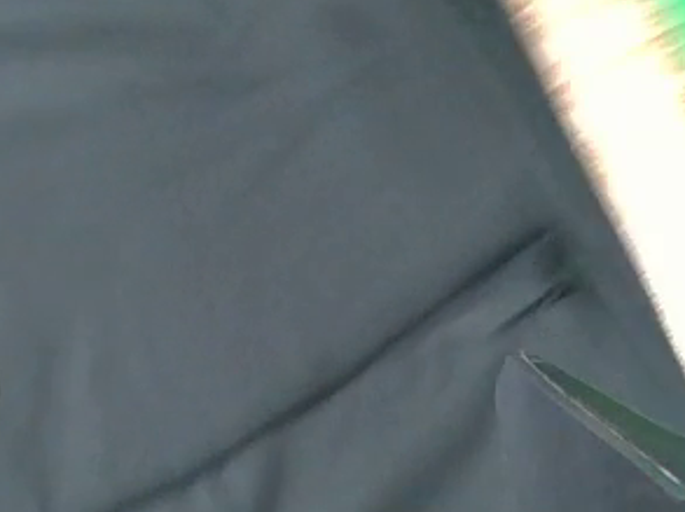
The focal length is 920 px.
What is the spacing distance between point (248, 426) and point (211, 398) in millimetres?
17

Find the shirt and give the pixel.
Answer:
(206, 286)

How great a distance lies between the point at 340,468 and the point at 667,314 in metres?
0.120

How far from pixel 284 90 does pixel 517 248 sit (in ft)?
0.286

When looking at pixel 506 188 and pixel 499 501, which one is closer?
pixel 506 188

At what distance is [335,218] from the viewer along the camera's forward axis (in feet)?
0.964

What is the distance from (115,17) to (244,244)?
8.9cm

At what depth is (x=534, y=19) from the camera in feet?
0.846

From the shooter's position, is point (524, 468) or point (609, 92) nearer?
point (524, 468)

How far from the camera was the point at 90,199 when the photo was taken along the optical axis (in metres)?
0.328

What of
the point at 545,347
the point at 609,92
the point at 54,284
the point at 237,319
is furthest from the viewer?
the point at 54,284

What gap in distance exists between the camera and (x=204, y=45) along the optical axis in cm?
29.6

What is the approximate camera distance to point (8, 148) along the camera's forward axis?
336mm

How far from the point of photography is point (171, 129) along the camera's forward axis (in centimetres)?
30.8

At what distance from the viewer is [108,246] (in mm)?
330

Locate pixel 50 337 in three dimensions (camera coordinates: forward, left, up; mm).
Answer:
(351, 115, -32)

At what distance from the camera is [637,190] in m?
0.260

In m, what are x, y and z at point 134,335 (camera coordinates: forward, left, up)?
(0.336, 0.078, -0.030)
